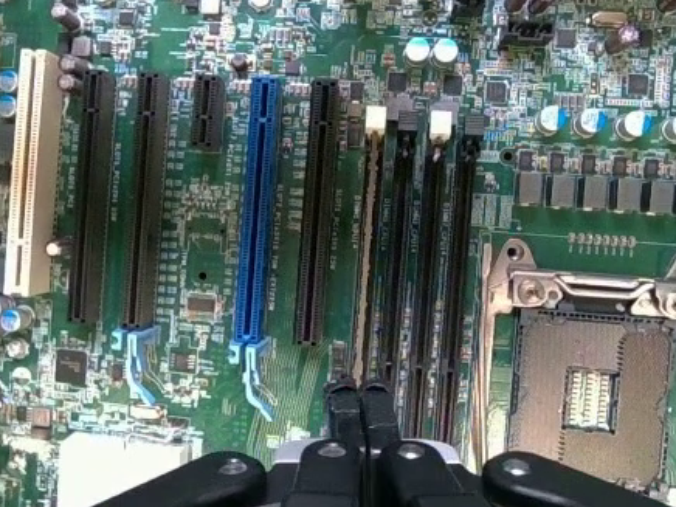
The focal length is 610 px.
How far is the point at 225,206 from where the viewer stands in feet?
0.714

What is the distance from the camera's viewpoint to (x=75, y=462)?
0.215 m

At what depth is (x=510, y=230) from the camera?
0.211 m

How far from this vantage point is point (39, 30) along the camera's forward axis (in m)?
0.219

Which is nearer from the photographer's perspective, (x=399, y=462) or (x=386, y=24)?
(x=399, y=462)

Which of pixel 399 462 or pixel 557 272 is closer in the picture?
pixel 399 462

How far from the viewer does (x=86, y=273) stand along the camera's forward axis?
8.35 inches

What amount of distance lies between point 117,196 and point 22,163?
34 mm

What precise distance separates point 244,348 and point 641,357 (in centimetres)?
13.2

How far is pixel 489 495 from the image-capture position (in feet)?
0.339

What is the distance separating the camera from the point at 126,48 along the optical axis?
0.218 metres

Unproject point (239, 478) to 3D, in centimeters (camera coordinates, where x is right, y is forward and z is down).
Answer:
(-1.6, 9.9, 3.6)

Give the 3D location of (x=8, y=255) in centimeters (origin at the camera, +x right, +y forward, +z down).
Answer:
(-11.5, 20.7, 0.1)

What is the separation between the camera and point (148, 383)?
0.728 feet

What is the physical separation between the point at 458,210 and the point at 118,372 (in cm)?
13.5

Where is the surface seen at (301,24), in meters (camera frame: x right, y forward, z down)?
(-0.013, 0.213, -0.082)

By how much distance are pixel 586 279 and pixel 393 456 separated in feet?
0.398

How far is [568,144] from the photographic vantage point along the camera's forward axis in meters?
0.209

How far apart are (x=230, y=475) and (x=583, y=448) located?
15.1 centimetres

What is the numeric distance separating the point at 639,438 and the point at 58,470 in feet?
0.679

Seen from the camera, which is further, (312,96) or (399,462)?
(312,96)
